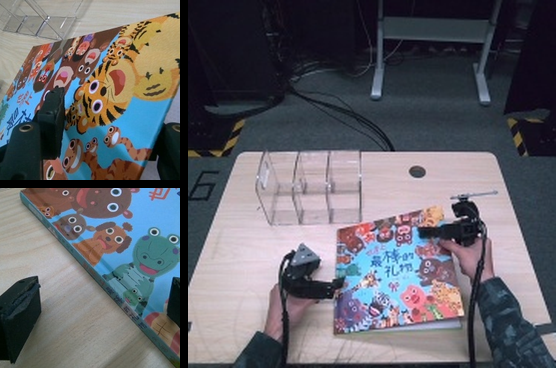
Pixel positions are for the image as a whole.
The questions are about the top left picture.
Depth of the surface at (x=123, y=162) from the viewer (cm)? The depth is 6.5 cm.
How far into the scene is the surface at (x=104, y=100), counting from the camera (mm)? About 88 mm from the camera.
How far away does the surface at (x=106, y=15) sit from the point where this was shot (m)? Approximately 0.238 m.
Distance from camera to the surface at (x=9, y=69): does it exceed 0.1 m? yep
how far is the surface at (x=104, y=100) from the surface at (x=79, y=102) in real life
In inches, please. approx 0.9 in
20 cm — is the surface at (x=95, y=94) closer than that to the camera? yep
